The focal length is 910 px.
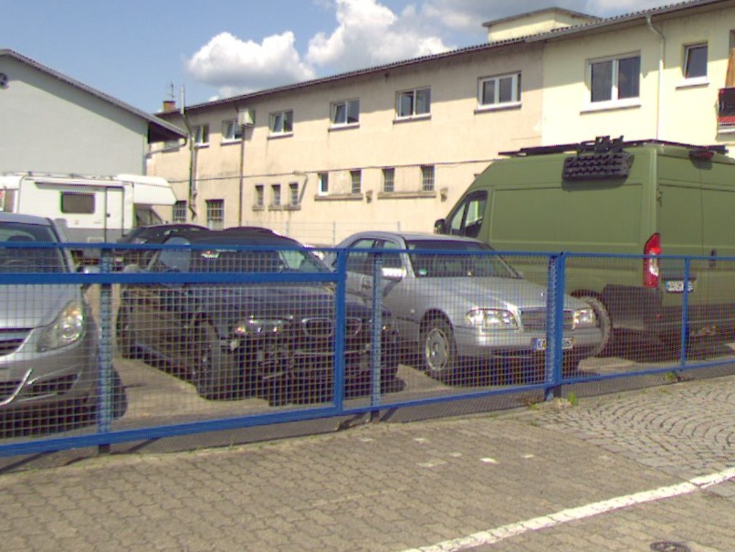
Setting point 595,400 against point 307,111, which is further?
point 307,111

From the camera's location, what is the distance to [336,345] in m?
7.16

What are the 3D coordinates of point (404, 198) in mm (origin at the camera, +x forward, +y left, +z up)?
(31848, -1319, 2628)

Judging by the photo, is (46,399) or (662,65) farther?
(662,65)

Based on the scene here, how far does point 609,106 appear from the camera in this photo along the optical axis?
24514 millimetres

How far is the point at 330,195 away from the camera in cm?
3546

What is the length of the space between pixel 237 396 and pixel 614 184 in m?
5.39

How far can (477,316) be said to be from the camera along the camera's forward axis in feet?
24.2

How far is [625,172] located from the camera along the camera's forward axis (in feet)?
34.4

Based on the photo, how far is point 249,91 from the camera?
39.1 metres

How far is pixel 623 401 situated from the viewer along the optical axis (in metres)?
7.91

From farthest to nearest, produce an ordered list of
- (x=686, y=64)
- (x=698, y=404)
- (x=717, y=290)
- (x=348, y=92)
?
1. (x=348, y=92)
2. (x=686, y=64)
3. (x=717, y=290)
4. (x=698, y=404)

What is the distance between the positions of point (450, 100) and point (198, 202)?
18352 mm

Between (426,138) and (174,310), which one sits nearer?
(174,310)

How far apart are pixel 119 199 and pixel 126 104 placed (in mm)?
8214

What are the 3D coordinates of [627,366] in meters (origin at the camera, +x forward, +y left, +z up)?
(9.95, -2.91, -0.97)

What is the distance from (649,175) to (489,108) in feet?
60.7

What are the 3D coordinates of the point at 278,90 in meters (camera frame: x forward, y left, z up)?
(37.42, 3.59, 7.35)

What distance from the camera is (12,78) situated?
32.8 m

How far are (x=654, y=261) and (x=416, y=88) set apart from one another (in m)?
22.1

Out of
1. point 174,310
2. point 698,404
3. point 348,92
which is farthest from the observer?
point 348,92

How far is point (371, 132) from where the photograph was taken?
33.4 meters

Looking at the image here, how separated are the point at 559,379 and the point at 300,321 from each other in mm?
2325
